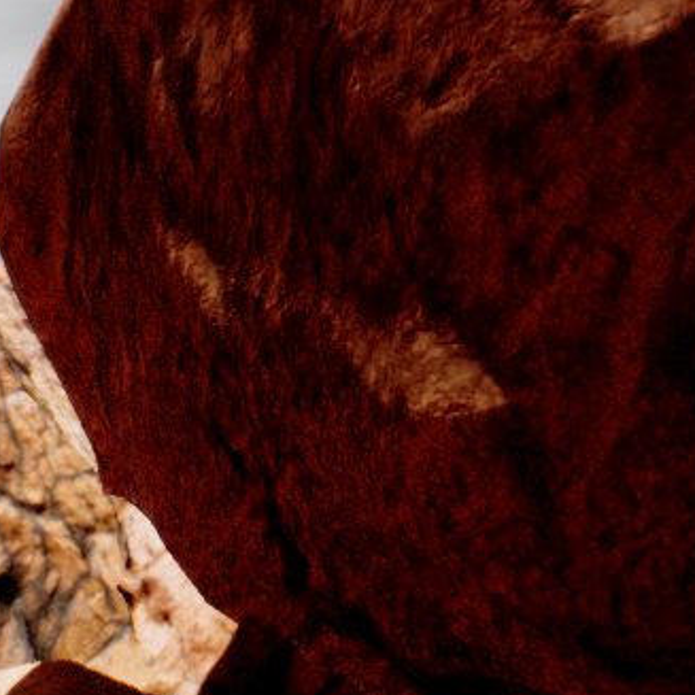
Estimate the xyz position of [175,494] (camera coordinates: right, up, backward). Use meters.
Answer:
(-1.60, -1.38, -6.48)

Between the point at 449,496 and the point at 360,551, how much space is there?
1.81m

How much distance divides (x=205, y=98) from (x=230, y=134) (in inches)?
14.7

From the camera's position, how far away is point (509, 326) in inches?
133

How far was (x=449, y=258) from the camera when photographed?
3.50m

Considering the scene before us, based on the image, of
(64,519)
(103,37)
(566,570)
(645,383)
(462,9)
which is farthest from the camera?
(64,519)

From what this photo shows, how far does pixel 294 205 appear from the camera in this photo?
438cm

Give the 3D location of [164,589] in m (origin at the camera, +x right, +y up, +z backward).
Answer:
(-6.87, -9.23, -26.21)

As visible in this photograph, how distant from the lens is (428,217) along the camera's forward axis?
354 centimetres

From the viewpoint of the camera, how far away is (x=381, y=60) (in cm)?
368

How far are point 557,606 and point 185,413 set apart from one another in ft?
10.9

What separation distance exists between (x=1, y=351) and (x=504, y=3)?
98.8 ft

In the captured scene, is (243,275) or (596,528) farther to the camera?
(243,275)

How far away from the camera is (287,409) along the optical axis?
15.0 feet

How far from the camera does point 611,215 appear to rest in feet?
9.71

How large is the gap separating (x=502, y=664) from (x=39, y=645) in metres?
24.0

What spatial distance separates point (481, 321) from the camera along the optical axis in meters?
3.45

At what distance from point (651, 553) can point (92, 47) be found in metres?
6.10

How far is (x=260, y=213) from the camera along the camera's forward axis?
15.3 feet

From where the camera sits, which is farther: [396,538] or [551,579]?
[396,538]

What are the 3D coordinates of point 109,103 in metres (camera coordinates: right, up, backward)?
(-2.11, 2.19, -6.25)

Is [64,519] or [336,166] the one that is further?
[64,519]

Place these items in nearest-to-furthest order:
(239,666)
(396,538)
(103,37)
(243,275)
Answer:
1. (396,538)
2. (243,275)
3. (103,37)
4. (239,666)
